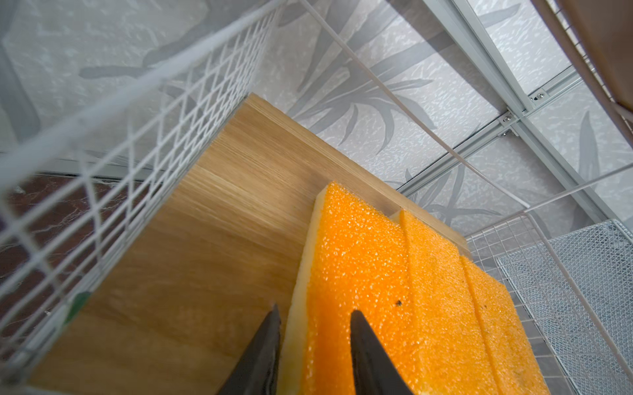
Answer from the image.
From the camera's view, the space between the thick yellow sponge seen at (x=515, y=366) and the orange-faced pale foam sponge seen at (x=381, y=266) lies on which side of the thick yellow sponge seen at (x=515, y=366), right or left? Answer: Left.
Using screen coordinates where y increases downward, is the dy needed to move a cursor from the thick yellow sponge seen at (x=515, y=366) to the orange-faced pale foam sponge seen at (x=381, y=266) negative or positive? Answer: Negative.
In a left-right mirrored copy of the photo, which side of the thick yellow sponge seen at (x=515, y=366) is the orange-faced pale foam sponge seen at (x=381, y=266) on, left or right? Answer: Right.
